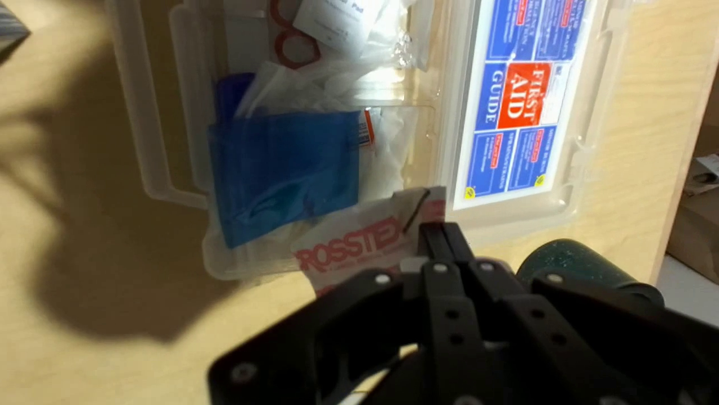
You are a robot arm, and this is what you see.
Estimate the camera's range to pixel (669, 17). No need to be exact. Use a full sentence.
The distance from the camera to pixel (669, 17) is 37 centimeters.

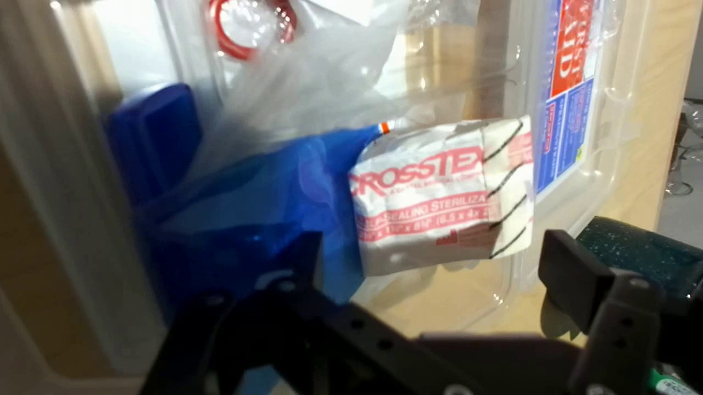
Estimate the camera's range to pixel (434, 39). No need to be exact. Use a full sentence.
The distance from the camera to pixel (434, 39) is 19 centimeters.

